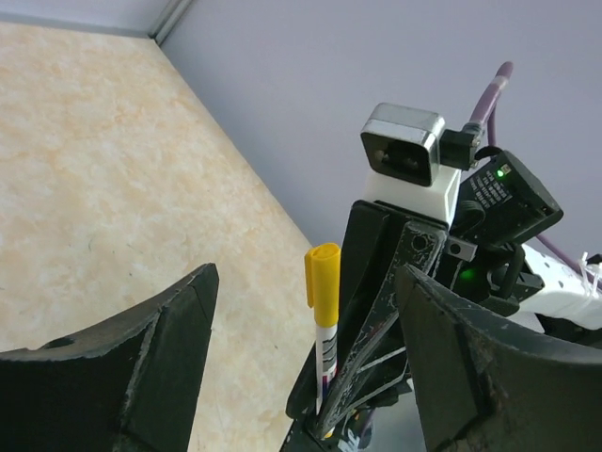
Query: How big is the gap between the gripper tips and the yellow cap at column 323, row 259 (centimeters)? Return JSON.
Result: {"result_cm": 1}
